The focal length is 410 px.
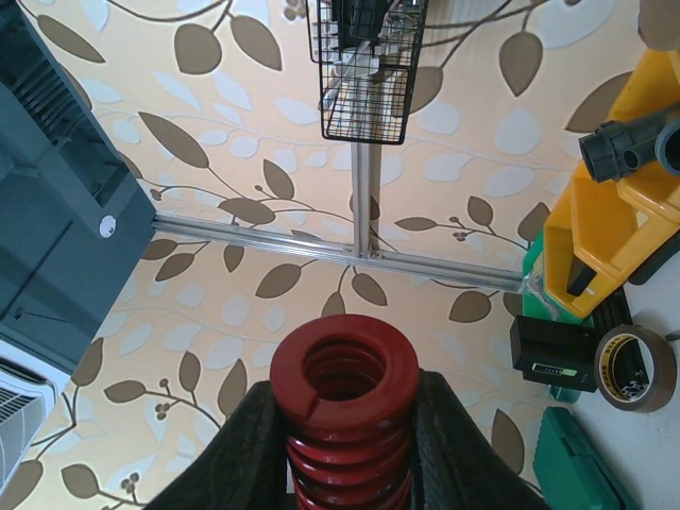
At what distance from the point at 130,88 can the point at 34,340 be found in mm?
2265

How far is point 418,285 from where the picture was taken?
887mm

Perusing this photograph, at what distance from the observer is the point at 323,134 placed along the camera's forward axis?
505mm

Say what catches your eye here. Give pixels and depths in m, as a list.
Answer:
- yellow storage bins (600, 223): 0.568 m
- straight frame rail (367, 202): 0.764 m
- large red coil spring (343, 409): 0.077 m

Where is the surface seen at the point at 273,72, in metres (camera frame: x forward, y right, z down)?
(0.602, -0.093, -0.265)

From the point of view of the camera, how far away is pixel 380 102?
1.757 feet

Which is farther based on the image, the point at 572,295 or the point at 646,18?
the point at 572,295

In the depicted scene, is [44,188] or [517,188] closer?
[517,188]

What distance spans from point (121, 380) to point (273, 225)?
1.450ft

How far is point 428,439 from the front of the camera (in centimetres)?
7.1

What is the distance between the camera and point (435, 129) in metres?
0.615

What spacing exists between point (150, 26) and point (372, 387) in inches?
26.18

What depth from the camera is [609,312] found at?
0.569 m

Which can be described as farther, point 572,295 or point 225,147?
point 225,147

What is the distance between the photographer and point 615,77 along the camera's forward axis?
1.623ft

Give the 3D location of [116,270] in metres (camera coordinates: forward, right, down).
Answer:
(2.789, -1.502, 0.116)

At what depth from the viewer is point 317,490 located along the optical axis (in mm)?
88

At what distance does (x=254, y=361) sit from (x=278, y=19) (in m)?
0.603
